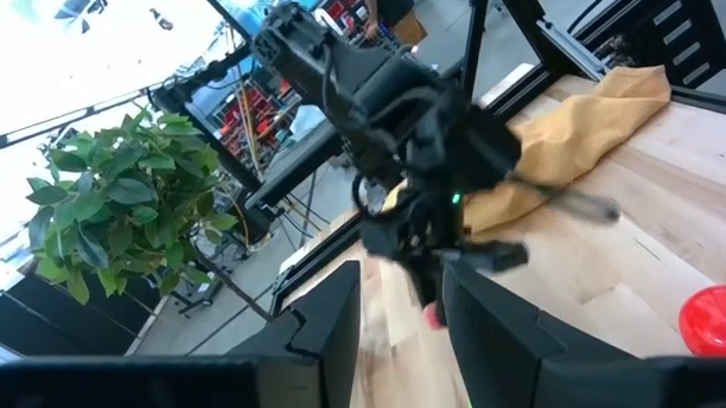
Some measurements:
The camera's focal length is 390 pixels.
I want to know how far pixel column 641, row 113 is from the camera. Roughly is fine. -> 54 cm
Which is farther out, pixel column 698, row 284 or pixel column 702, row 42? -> Pixel column 702, row 42
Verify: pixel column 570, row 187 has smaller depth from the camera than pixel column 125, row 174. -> No
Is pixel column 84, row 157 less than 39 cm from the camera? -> Yes
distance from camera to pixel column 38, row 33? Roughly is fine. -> 344 cm
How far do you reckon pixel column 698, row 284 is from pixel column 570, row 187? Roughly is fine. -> 23 cm
